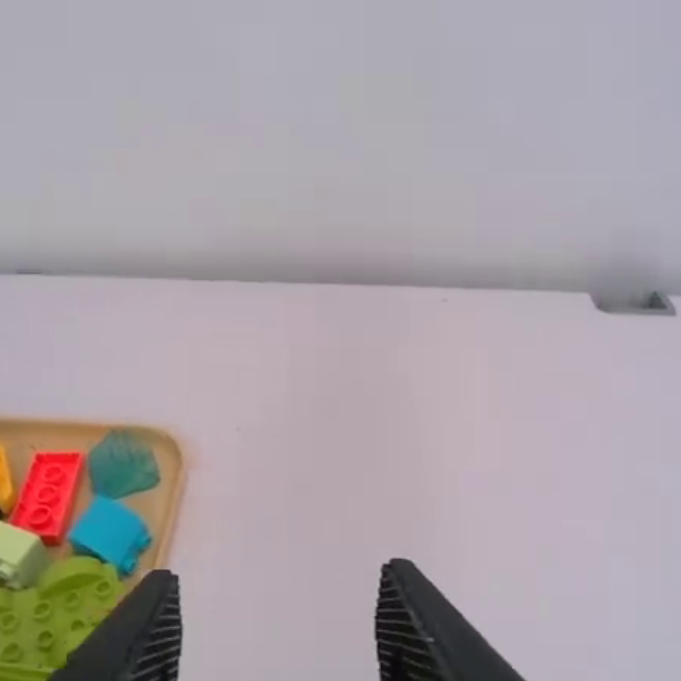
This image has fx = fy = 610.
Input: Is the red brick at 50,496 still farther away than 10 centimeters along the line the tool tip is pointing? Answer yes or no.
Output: yes
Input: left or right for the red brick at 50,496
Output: left
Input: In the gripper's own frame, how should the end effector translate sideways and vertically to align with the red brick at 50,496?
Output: left by 14.1 centimeters / down by 15.7 centimeters
